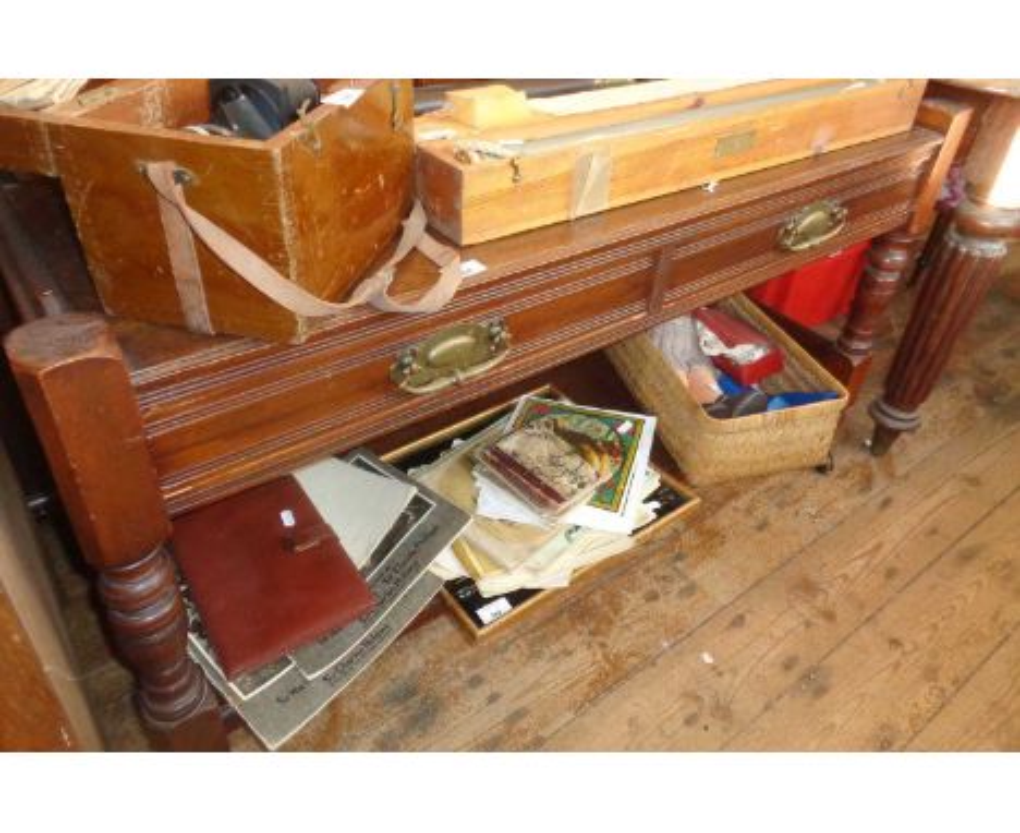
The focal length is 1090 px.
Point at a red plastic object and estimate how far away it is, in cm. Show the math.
Pixel: (816, 286)
Opposite edges: (770, 308), (861, 267)
Apparent size = √((861 - 770)² + (308 - 267)²) = 100 px
True size ≈ 18.8 cm
Distance from the camera = focal length × true size / apparent size = 1090 × 18.8 / 100 = 204.9 cm
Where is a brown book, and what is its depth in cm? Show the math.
Pixel: (266, 574)
Opposite edges: (195, 511), (330, 631)
Apparent size = √((330 - 195)² + (631 - 511)²) = 181 px
True size ≈ 21.7 cm
Distance from the camera = focal length × true size / apparent size = 1090 × 21.7 / 181 = 130.7 cm
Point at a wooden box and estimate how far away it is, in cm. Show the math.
Pixel: (630, 145)
Opposite edges: (417, 175), (918, 101)
Apparent size = √((918 - 417)² + (175 - 101)²) = 506 px
True size ≈ 55.3 cm
Distance from the camera = focal length × true size / apparent size = 1090 × 55.3 / 506 = 119.1 cm
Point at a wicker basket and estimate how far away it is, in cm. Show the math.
Pixel: (742, 432)
Opposite edges: (613, 365), (833, 430)
Apparent size = √((833 - 613)² + (430 - 365)²) = 229 px
True size ≈ 34.7 cm
Distance from the camera = focal length × true size / apparent size = 1090 × 34.7 / 229 = 165.2 cm
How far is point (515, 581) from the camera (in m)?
1.453
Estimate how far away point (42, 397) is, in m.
0.895
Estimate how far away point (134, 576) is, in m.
1.043
